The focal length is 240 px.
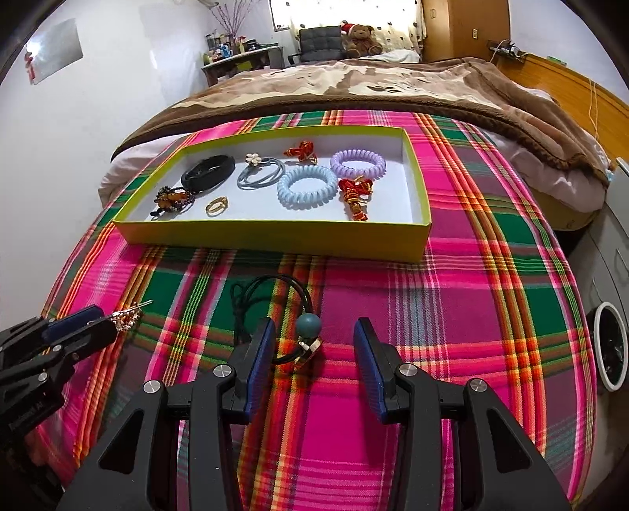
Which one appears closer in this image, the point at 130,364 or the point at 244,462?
the point at 244,462

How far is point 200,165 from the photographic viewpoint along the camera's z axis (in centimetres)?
25.0

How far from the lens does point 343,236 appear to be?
0.453 feet

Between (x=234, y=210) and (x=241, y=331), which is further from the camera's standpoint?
(x=234, y=210)

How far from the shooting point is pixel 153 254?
0.187m

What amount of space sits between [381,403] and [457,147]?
0.298 meters

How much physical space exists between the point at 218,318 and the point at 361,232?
100 millimetres

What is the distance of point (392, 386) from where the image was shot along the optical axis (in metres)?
0.071

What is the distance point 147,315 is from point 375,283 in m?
0.163

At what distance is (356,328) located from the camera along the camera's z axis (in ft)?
0.373

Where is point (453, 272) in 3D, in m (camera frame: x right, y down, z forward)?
(0.091, 0.005, 0.139)

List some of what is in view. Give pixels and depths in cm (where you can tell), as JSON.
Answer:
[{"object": "tray", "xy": [275, 236], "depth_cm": 15.0}, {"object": "beaded cord", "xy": [291, 314]}]

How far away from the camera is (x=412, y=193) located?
0.173 meters

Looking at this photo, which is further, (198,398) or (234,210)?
(234,210)

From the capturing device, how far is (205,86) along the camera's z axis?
1.761 m

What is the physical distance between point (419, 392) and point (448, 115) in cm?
53.5

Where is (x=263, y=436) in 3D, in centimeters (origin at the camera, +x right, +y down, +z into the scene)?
(-2.4, 8.5, 9.6)

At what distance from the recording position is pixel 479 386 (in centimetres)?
6.1
